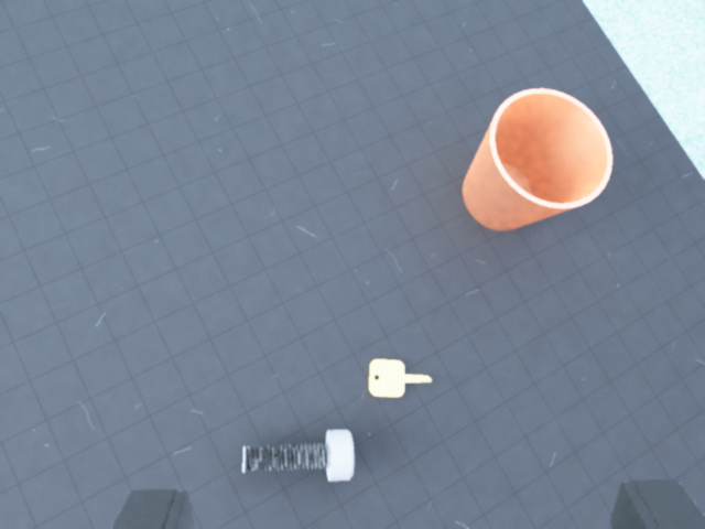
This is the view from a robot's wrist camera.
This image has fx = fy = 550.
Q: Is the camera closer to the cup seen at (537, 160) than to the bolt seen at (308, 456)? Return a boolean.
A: False
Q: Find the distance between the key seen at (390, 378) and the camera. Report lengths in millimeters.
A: I'd say 381 mm.
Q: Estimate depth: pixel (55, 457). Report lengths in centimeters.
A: 33.6 cm.
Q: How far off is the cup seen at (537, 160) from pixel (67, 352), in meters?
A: roughly 0.356 m
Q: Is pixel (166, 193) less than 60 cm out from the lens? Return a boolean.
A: True
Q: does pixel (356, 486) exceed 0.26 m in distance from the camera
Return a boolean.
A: True
